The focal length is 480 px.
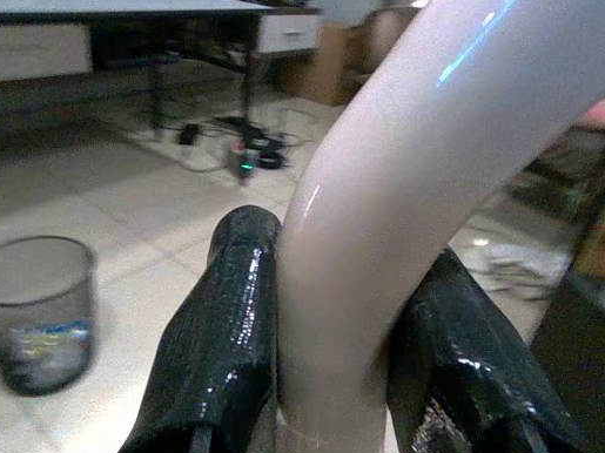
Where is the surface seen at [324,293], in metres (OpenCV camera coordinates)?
(0.003, 0.009, 0.065)

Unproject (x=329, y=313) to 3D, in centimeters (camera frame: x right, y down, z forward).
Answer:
(0.4, 1.2, 6.6)

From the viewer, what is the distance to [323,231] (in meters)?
0.064

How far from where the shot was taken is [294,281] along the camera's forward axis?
0.069 metres

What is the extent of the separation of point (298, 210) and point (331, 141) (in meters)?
0.011

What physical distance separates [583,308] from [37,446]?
1049 mm

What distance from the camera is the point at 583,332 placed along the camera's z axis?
3.161 ft

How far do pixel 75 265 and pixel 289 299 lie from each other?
0.987 metres

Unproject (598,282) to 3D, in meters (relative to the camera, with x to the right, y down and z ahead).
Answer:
(0.593, 0.111, 0.976)

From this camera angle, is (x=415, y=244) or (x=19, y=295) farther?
(x=19, y=295)

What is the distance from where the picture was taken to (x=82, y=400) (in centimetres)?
91.0

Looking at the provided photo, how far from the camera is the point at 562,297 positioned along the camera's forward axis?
3.349ft

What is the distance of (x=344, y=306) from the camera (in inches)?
2.58

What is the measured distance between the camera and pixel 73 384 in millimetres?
936

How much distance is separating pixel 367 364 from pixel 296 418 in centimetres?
1.6

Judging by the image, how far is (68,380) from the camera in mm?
926

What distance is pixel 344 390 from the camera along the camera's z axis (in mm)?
74

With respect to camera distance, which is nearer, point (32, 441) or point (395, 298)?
point (395, 298)

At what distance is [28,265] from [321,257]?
3.386 feet
